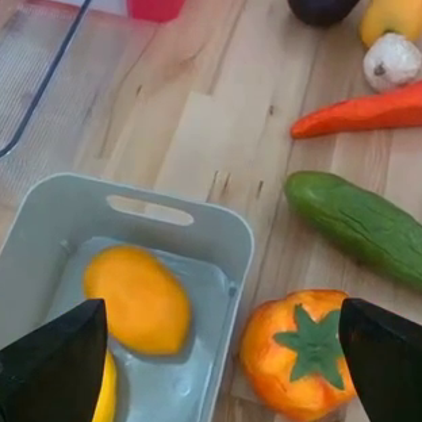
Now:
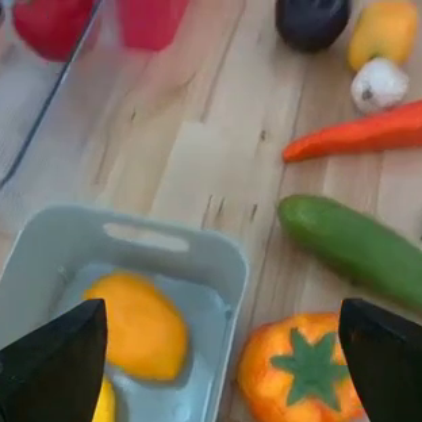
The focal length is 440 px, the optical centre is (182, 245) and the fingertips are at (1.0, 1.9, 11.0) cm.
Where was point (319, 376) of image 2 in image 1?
[323, 354]
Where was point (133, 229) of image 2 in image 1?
[137, 202]
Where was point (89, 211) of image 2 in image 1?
[93, 182]
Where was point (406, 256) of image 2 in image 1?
[413, 236]
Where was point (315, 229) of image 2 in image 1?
[323, 206]
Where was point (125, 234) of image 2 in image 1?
[128, 207]
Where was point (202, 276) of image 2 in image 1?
[206, 252]
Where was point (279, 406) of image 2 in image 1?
[281, 382]
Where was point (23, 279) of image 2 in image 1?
[25, 249]
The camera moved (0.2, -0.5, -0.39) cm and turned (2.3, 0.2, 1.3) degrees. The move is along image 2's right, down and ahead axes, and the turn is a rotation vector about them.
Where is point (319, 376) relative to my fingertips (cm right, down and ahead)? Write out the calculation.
Match in image 1: (323, 354)
Lens distortion: small
Without the rotation = (323, 354) rotated by (-2.3, -0.2, -1.3) degrees = (325, 370)
Disparity in x = 325 - 319 = 6 px, too small to triangulate
Depth: about 24.0 cm
Right of the camera = (x - centre x) * depth / focal length = (319 - 182) * 24.0 / 440 = 7.5 cm
Down from the camera = (y - centre y) * depth / focal length = (376 - 245) * 24.0 / 440 = 7.1 cm
From the fingertips = (right, down, depth) - fingertips = (7.5, 7.1, 24.0) - (1.0, 1.9, 11.0) = (6.5, 5.2, 13.0) cm
Would the fingertips close on that exact spot? no
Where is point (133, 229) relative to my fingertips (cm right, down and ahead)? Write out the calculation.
Match in image 1: (137, 202)
Lens distortion: small
Without the rotation = (137, 202) rotated by (-2.3, -0.2, -1.3) degrees = (135, 221)
Disparity in y = 221 - 229 = -8 px, too small to triangulate
Depth: about 27.5 cm
Right of the camera = (x - centre x) * depth / focal length = (133 - 182) * 27.5 / 440 = -3.1 cm
Down from the camera = (y - centre y) * depth / focal length = (229 - 245) * 27.5 / 440 = -1.0 cm
From the fingertips = (right, down, depth) - fingertips = (-3.1, -1.0, 27.5) - (1.0, 1.9, 11.0) = (-4.1, -2.9, 16.5) cm
Would the fingertips close on that exact spot? no
